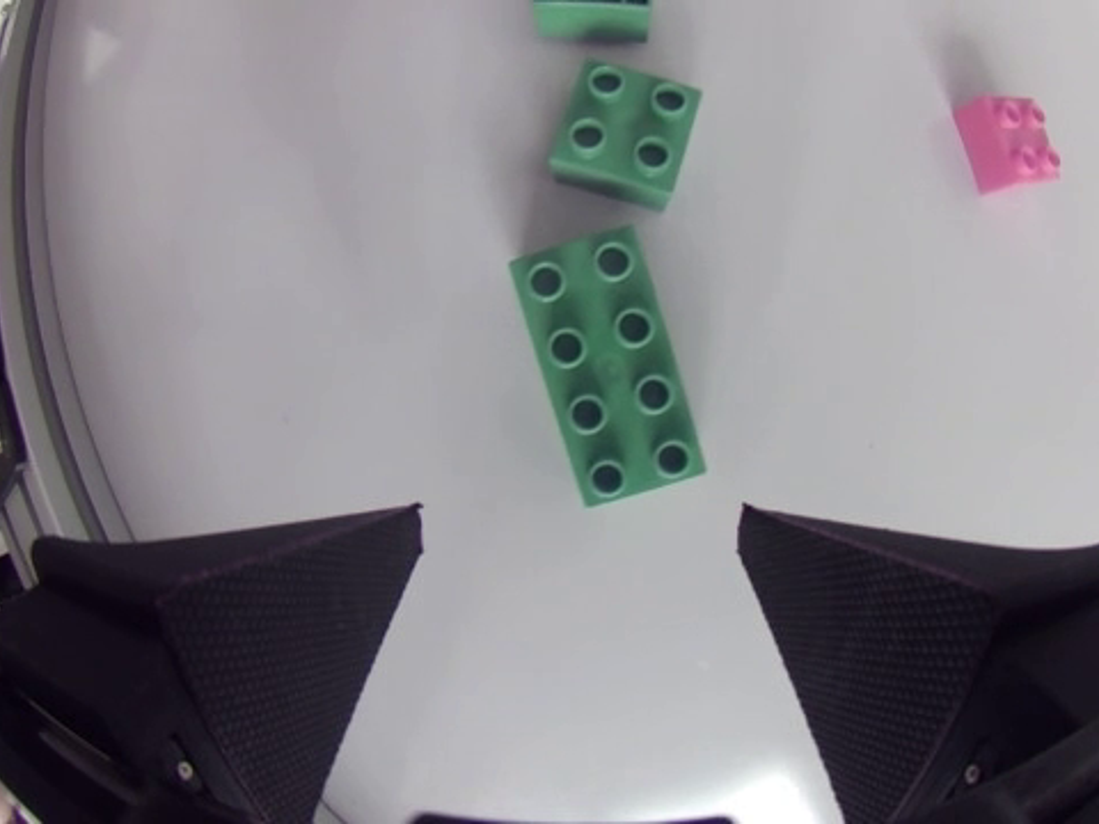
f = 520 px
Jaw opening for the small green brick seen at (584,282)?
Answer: 3.0 centimeters
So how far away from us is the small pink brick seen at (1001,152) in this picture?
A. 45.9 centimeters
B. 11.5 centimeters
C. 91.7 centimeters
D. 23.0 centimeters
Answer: B
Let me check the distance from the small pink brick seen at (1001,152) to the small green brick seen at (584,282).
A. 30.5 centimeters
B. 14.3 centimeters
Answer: B
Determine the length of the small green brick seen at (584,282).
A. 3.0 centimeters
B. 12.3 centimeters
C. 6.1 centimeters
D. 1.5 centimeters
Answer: C
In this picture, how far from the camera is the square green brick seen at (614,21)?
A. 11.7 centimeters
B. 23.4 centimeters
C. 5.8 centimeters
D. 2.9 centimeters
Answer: A
